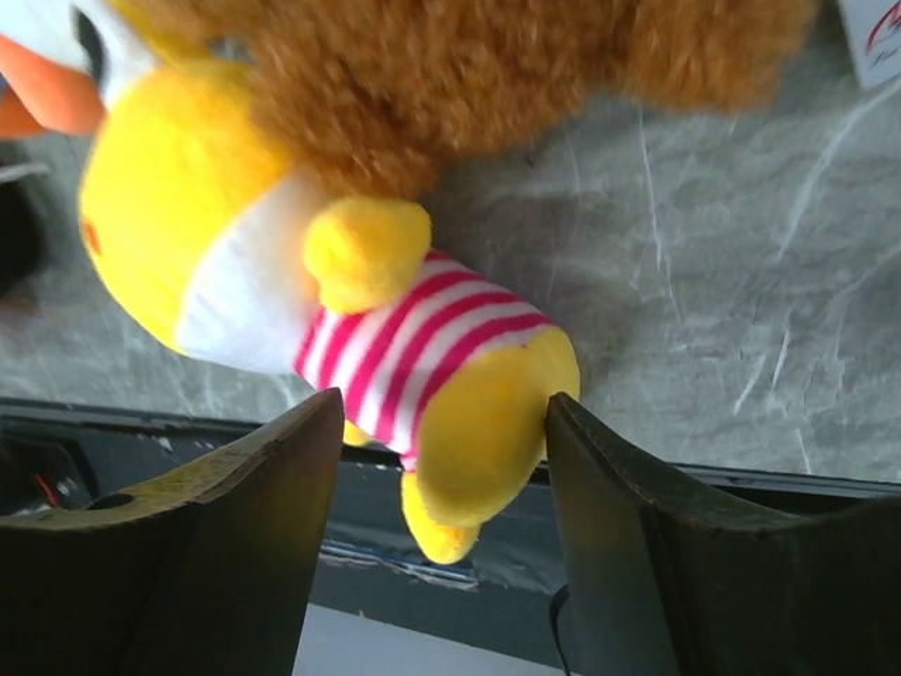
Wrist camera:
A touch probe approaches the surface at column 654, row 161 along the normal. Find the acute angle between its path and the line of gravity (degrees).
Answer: 0
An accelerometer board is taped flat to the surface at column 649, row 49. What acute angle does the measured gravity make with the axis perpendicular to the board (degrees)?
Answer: 41
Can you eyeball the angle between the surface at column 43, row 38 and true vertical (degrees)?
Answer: 41
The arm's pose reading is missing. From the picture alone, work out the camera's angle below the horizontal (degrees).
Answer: 53
